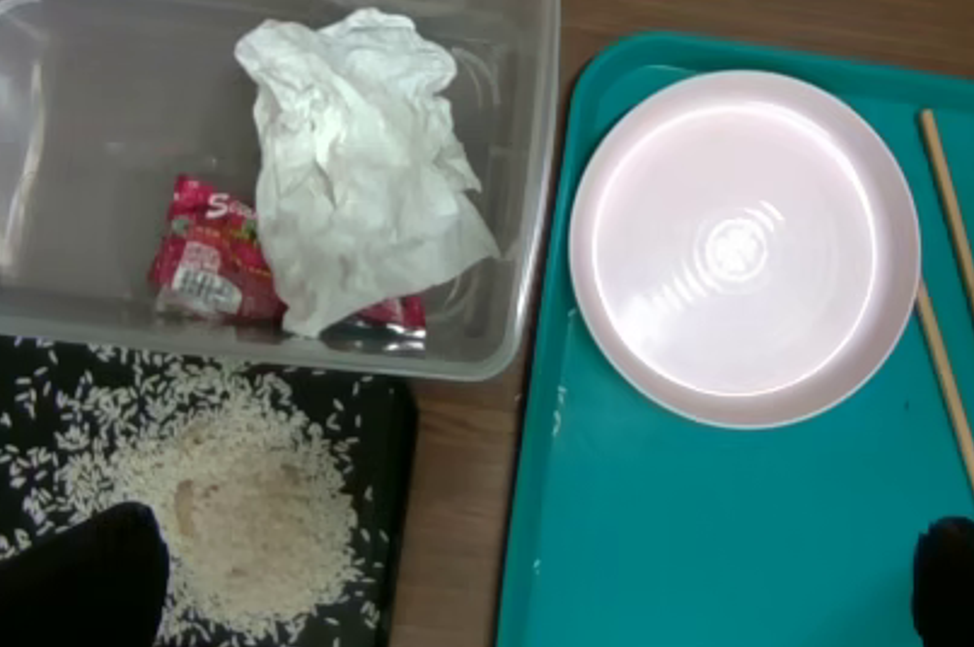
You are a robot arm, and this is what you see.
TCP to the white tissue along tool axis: 27.5 centimetres
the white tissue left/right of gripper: left
